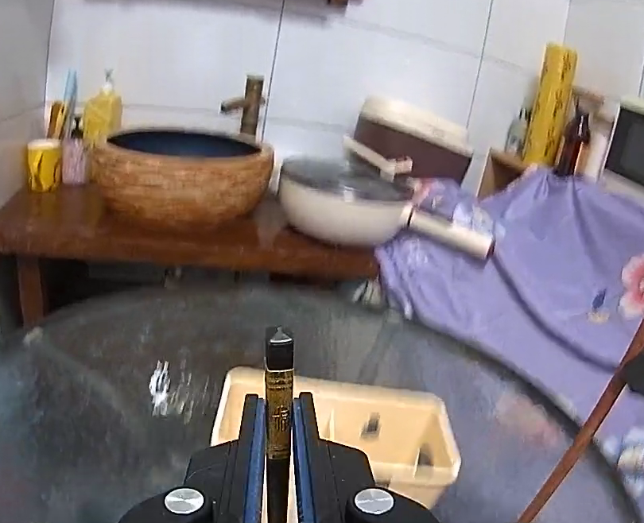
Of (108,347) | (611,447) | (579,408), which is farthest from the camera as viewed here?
(579,408)

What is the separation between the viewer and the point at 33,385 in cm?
44.4

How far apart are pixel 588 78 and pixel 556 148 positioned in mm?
266

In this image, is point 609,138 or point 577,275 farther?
point 609,138

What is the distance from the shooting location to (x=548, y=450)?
51.1cm

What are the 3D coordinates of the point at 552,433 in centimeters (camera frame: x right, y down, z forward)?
(29.7, 21.3, 54.3)

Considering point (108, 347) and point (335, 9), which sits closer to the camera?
point (108, 347)

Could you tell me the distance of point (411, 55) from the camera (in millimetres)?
1252

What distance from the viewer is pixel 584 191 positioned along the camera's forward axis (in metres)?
1.048

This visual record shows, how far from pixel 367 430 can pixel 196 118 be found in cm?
106.1

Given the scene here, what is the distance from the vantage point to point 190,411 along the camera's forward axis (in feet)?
1.559

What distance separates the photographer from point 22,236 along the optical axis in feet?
2.527

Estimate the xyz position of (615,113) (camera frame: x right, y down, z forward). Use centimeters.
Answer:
(76.6, -38.6, 105.8)

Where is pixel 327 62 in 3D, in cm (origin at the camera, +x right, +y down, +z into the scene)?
(2.2, -52.4, 121.2)

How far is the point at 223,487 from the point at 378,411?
247 millimetres

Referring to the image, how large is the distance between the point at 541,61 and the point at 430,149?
61.8 cm

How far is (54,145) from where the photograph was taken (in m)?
0.988

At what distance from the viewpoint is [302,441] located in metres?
0.094

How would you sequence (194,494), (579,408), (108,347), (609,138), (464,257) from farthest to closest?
(609,138) → (464,257) → (579,408) → (108,347) → (194,494)

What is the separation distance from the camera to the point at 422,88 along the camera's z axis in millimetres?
1297

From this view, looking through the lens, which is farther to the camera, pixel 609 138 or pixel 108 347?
pixel 609 138

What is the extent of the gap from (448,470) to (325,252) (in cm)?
70.3

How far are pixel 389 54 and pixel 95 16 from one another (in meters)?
0.778
